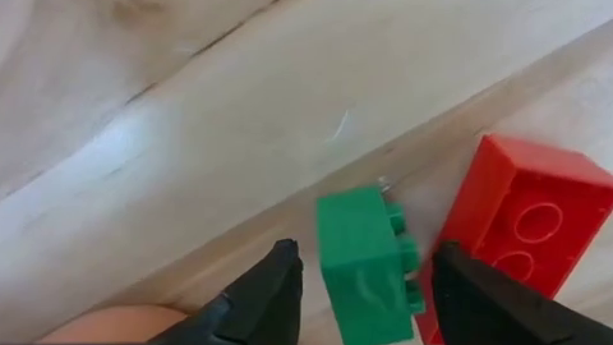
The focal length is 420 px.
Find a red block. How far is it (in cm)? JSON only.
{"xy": [538, 196], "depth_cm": 10.3}
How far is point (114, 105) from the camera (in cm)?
10.5
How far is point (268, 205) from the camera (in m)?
0.12
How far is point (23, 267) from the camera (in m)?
0.13
